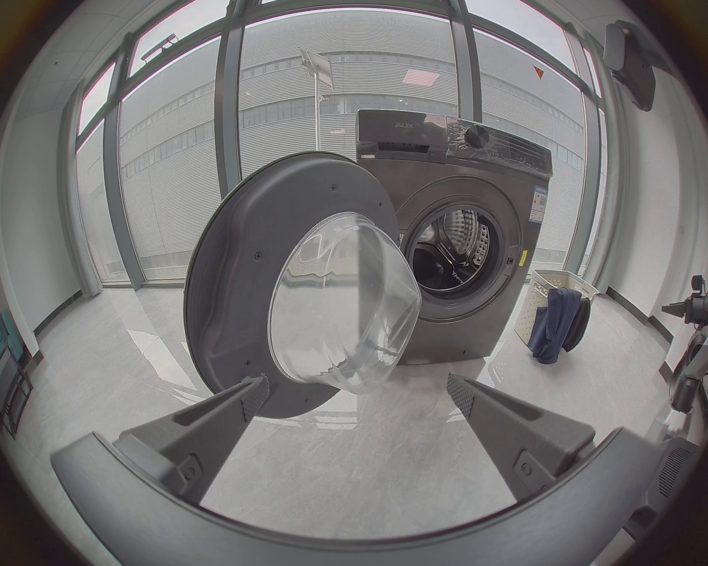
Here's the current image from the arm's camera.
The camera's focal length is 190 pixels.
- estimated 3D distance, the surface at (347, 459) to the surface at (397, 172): 78.4 centimetres
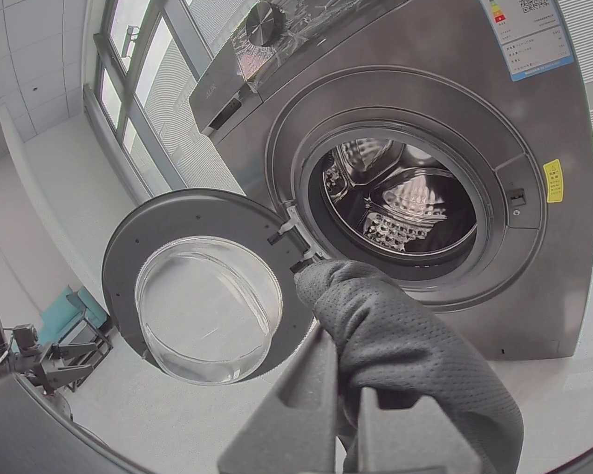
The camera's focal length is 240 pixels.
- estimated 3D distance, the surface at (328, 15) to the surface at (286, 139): 20.2 centimetres
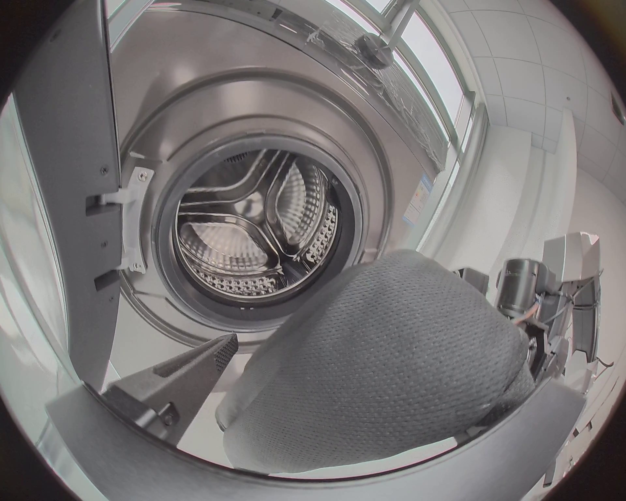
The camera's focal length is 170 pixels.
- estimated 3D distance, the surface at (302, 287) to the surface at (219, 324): 18.9 centimetres
